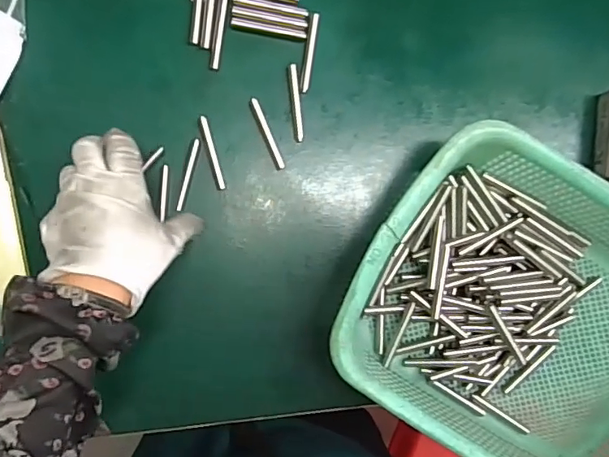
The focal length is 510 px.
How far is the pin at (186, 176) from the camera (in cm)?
41.5
